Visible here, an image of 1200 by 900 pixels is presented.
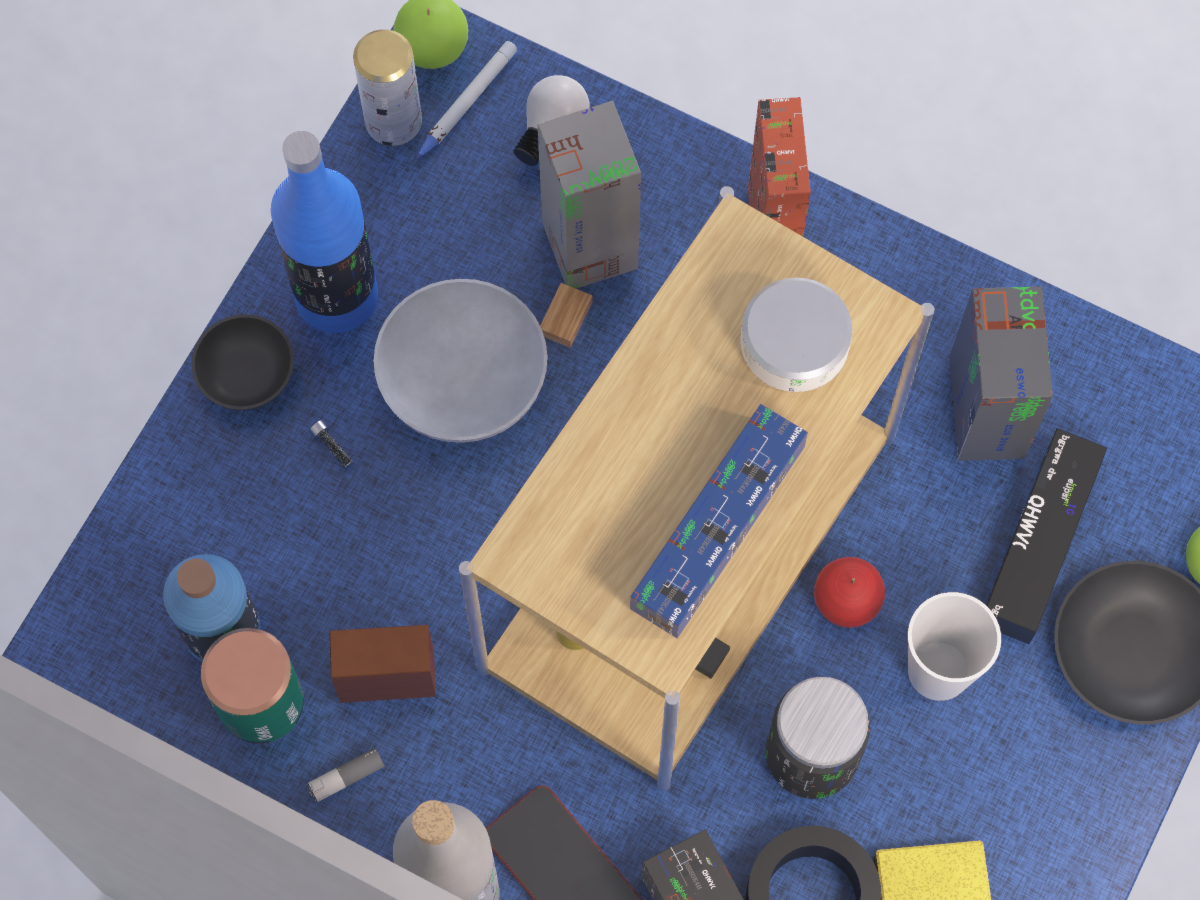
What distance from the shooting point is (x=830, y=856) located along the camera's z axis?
220.8cm

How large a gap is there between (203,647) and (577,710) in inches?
12.66

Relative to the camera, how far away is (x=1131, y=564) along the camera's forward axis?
7.501 ft

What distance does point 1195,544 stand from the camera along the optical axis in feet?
7.46

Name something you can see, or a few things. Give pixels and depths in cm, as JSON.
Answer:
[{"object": "can", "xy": [252, 685], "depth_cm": 216.5}, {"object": "cup", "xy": [951, 644], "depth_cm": 228.4}]

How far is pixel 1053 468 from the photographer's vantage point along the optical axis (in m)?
2.30

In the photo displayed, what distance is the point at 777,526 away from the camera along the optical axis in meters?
2.01

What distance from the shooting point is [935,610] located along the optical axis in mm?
2216

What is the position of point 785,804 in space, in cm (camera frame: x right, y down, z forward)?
(15.8, 30.2, 224.3)

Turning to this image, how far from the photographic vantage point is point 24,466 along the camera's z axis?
317.3cm

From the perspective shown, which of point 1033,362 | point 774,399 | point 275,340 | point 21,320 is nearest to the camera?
point 774,399

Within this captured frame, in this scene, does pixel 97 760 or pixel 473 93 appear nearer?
pixel 97 760

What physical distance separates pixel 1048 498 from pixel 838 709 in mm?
296

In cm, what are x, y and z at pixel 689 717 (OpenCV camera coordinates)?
(7.6, 22.8, 225.1)

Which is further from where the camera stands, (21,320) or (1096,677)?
(21,320)

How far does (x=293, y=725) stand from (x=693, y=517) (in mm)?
472

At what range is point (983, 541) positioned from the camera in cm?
232.2

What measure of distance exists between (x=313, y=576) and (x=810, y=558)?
43.6 cm
